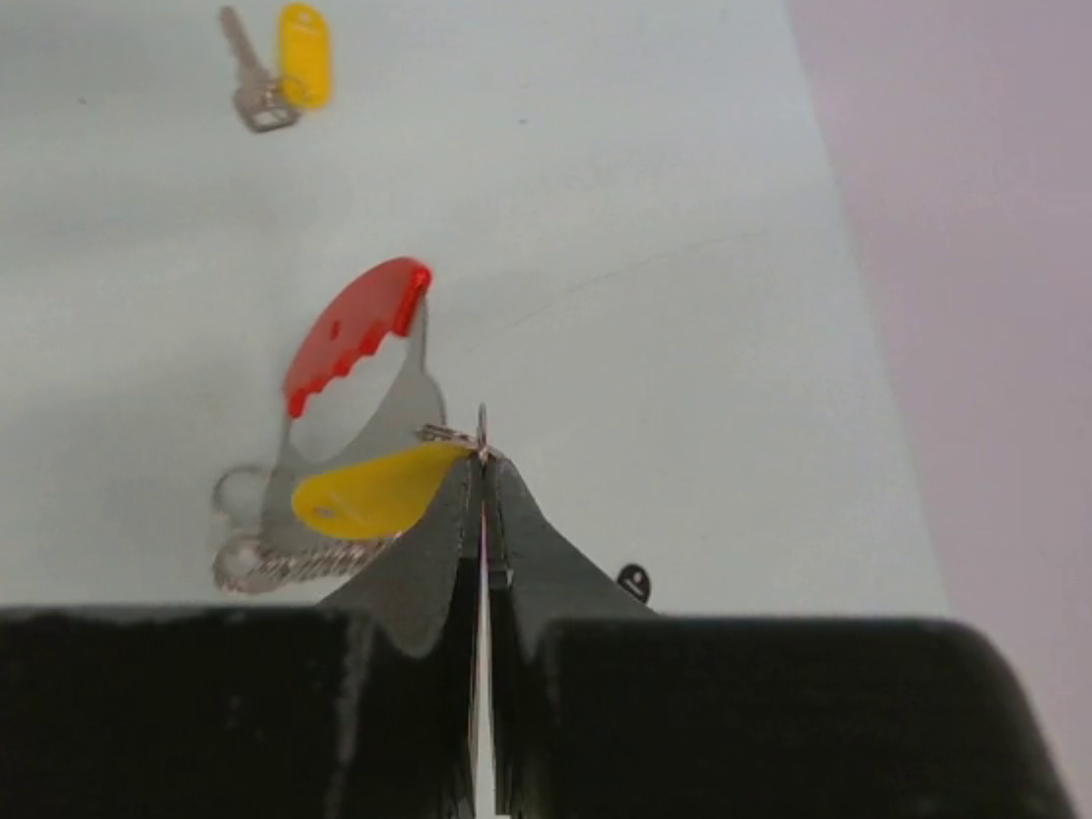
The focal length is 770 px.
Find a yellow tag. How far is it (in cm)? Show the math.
Position in the image: (303, 26)
Opposite edges: (280, 56), (329, 56)
Size in the image = 329 - 280 = 49 px
Actual size ≈ 2.1 cm
Depth = focal length * actual size / size in the image = 770 * 2.1 / 49 = 33.0 cm
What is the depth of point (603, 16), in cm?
43.9
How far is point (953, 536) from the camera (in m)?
0.556
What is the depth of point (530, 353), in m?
0.379
